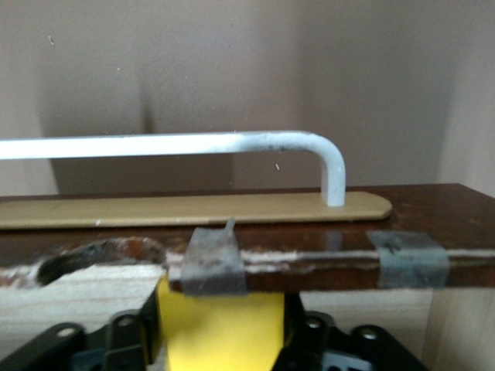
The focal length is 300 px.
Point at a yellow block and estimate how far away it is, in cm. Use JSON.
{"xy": [212, 332], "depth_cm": 12.1}
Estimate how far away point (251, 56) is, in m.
0.248
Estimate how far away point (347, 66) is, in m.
0.249
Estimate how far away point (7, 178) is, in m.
0.287
